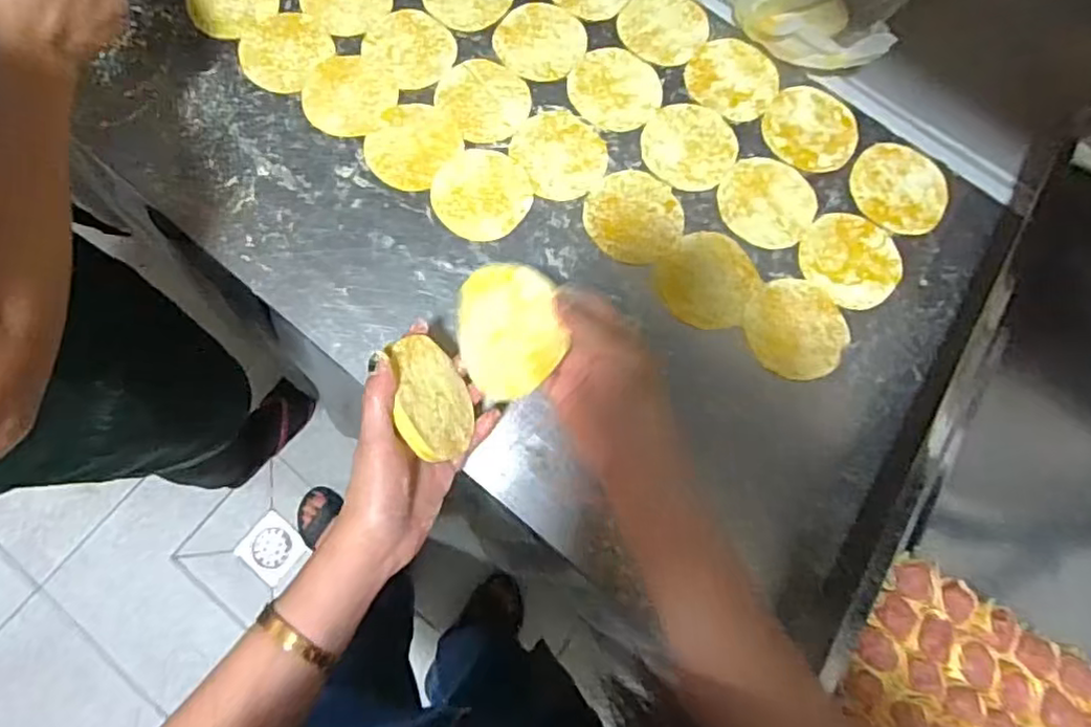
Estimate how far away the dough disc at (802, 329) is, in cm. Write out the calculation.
Opposite edges: (742, 329), (849, 329)
True span ~ 8.8 cm
Span in the image = 849 - 742 = 107 px
Focal length ~ 670 px
Depth = focal length * true span / span in the image = 670 * 8.8 / 107 = 55.1 cm
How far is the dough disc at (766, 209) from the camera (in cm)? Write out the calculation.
Opposite edges: (716, 204), (818, 204)
True span ~ 8.9 cm
Span in the image = 818 - 716 = 102 px
Depth = focal length * true span / span in the image = 670 * 8.9 / 102 = 58.5 cm
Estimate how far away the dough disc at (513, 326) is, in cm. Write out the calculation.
Opposite edges: (510, 263), (510, 403)
True span ~ 9.3 cm
Span in the image = 403 - 263 = 140 px
Depth = focal length * true span / span in the image = 670 * 9.3 / 140 = 44.5 cm
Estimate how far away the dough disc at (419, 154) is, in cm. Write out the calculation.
Opposite edges: (441, 110), (380, 182)
True span ~ 8.3 cm
Span in the image = sqrt((441 - 380)**2 + (182 - 110)**2) = 94 px
Depth = focal length * true span / span in the image = 670 * 8.3 / 94 = 59.2 cm
